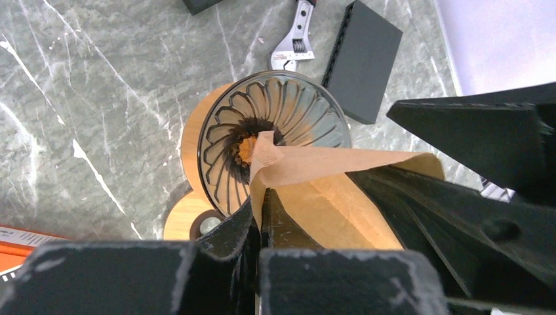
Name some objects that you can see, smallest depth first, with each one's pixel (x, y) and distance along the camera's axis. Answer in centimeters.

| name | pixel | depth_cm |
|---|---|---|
| adjustable wrench | [295, 46] | 39.3 |
| black box | [361, 61] | 42.7 |

